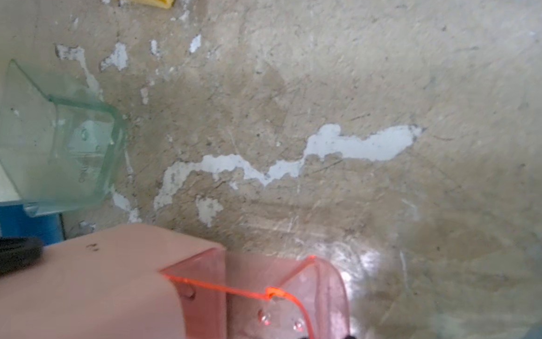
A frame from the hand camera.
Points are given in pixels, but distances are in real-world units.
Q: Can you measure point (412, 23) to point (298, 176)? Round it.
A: 6 cm
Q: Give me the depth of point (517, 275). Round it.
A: 8 cm
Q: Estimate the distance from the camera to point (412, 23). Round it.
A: 9 cm
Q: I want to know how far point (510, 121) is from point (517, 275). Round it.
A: 4 cm
